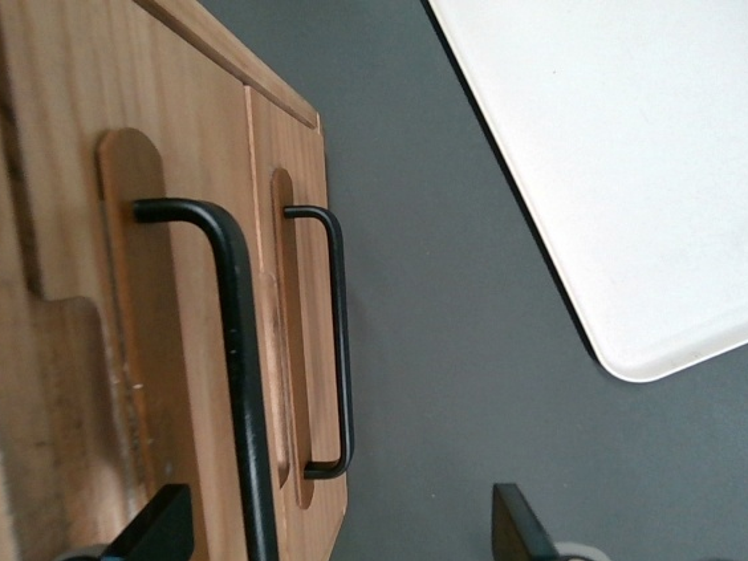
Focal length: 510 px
gripper has to go right for the thin black handle at (210, 218)? Reply YES or NO.
Answer:
NO.
Looking at the wrist camera feed, what's the up/down separation between the white tray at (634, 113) and the gripper's pointing line in centimeters? Use a full sentence.
Answer:
In the eye-in-hand camera, the up/down gap between the gripper's aim and the white tray is 17.6 cm up.
image from the wrist: is it up or down to get on the thin black handle at (210, 218)
Use a full sentence.
Answer:
To be aimed dead at the thin black handle at (210, 218), I should move in my camera view up.
What is the projected distance from the fingertips to the white tray along the approach direction in centimeters? Use a full sentence.
Answer:
Depth-wise, along the approach, the white tray lies in front of the fingers by 24.7 cm.
Along the direction of approach, how far does the thin black handle at (210, 218) lie ahead of the tips in centimeters? Use a full sentence.
Answer:
In the pointing direction, the distance still to close between the jaws and the thin black handle at (210, 218) is 0.8 cm.
Compute the lateral displacement of the white tray from the center of the fingertips. [centimeters] Use a full sentence.
Answer:
The left-right offset of the white tray with respect to the end effector is 20.6 cm right.
